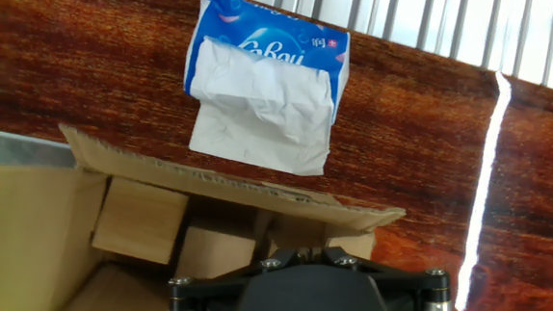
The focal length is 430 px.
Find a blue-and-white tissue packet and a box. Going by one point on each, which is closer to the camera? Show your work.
Blue-and-white tissue packet: pixel (266, 71), depth ≈ 39.6 cm
Box: pixel (61, 273), depth ≈ 29.5 cm
Compare the depths: 29.5 < 39.6
Closer: box
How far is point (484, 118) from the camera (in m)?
0.500
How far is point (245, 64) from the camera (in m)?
0.394
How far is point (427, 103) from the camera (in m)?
0.485
